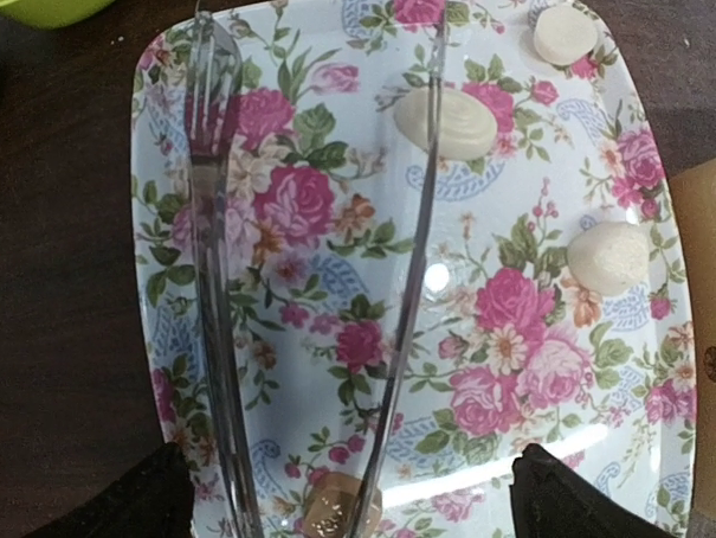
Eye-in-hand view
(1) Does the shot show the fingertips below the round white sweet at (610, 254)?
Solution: Yes.
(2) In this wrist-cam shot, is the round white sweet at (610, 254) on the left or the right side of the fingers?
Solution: Pretty sure it's right.
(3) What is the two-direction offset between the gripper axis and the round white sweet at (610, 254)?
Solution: Shift 3.8 in to the right and 1.5 in up.
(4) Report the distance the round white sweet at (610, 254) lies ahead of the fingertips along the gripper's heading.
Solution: About 2.1 in.
